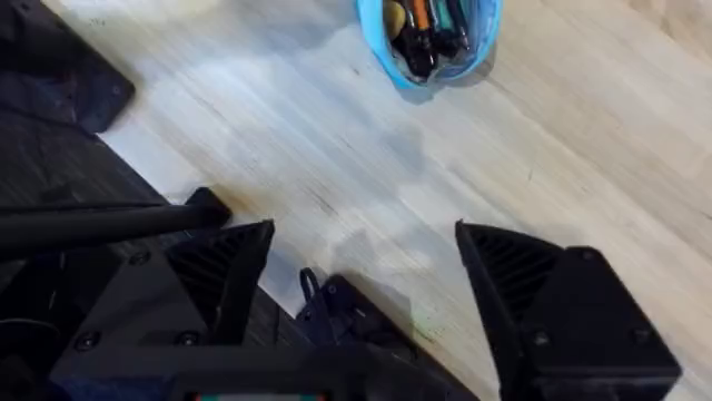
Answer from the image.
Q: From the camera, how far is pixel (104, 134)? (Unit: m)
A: about 0.455 metres
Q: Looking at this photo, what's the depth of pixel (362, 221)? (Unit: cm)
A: about 42.0 centimetres
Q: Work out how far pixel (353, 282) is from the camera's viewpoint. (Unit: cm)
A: about 42.2 centimetres
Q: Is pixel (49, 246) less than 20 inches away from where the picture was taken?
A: yes
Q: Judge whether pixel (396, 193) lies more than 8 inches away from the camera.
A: yes
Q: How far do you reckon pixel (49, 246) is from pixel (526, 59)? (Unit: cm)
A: about 41.4 centimetres
